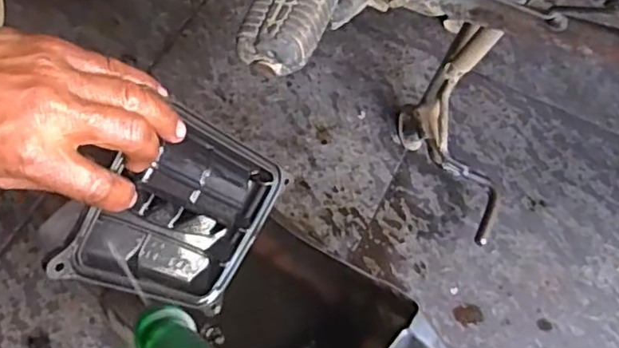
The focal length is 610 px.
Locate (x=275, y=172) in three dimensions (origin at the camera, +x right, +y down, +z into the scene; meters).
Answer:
(-0.026, -0.001, 0.467)

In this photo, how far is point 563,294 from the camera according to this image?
58.5 centimetres

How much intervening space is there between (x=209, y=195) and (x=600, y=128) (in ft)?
1.512

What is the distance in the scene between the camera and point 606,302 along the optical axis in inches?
22.99

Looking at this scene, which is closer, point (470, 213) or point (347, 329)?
point (347, 329)

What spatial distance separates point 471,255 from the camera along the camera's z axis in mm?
598

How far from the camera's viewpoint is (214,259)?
0.464 metres

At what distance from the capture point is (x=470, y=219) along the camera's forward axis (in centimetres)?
61.5

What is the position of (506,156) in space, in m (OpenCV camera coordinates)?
(0.208, -0.019, 0.650)

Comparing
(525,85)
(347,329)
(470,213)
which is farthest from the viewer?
(525,85)

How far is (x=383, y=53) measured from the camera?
27.54 inches

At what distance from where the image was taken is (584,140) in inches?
26.06

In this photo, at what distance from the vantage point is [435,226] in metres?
0.610

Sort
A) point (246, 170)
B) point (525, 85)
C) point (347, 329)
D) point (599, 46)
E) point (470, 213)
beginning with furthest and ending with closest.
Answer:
point (525, 85), point (470, 213), point (347, 329), point (246, 170), point (599, 46)

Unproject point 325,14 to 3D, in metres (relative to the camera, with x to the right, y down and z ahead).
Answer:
(0.009, -0.090, 0.347)

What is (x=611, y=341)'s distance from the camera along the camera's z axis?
0.568 metres

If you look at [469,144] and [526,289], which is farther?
[469,144]

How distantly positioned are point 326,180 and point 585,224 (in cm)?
26.4

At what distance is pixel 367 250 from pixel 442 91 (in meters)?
0.170

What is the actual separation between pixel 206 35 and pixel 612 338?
1.711 feet

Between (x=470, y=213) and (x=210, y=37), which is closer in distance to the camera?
(x=470, y=213)

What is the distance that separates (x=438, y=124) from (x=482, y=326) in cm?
19.6

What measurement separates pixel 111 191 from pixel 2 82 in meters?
0.080
